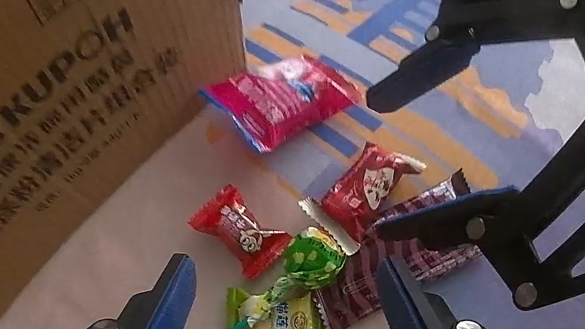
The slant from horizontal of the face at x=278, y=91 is 4°.
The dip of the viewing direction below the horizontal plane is 61°.
